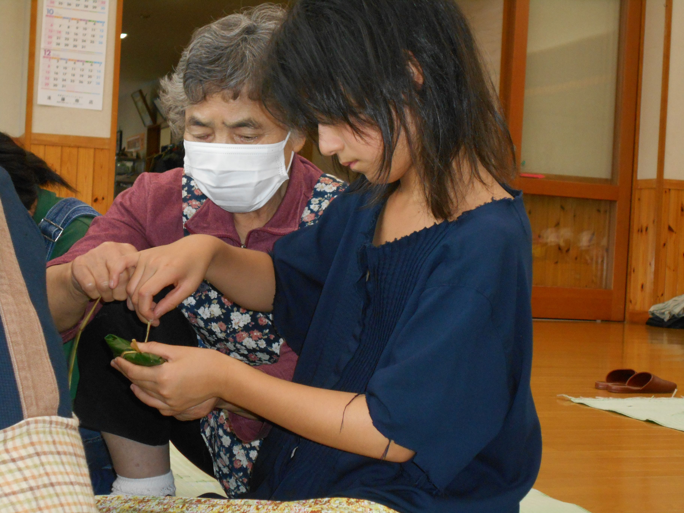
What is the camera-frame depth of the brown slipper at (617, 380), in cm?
278.5
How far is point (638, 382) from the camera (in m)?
2.672
